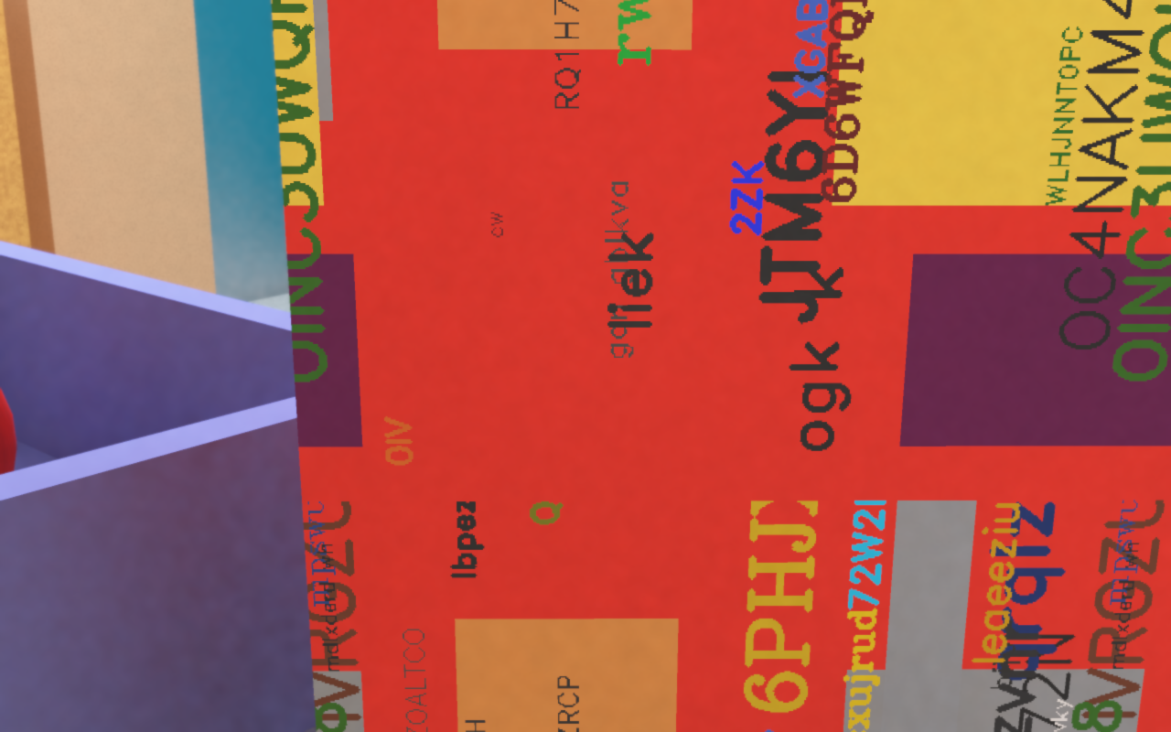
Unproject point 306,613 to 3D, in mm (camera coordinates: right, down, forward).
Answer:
(-63, 56, 288)

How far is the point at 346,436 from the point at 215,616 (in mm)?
86

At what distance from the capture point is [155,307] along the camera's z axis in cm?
39.7

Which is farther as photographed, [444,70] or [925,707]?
[925,707]

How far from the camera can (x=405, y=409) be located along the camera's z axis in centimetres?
20.4

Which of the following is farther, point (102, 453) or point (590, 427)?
point (102, 453)

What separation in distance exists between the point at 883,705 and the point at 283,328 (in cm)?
20.3

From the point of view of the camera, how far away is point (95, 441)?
44.1cm

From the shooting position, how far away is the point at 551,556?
0.692 ft

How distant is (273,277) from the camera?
4.33m

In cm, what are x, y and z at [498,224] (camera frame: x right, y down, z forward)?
(-1.3, -2.2, 19.6)

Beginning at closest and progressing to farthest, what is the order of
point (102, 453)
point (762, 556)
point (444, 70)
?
point (444, 70)
point (762, 556)
point (102, 453)

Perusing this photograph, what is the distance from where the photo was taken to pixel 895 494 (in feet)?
0.68

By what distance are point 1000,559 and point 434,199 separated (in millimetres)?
110

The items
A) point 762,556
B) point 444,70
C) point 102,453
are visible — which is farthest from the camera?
point 102,453

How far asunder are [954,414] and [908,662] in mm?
44

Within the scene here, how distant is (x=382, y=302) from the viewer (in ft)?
0.65

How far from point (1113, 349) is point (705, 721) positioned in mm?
91

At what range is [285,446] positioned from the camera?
0.28 meters

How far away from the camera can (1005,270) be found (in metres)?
0.20

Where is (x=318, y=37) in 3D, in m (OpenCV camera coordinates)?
(-0.039, -0.048, 0.189)

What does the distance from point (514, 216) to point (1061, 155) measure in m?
0.08
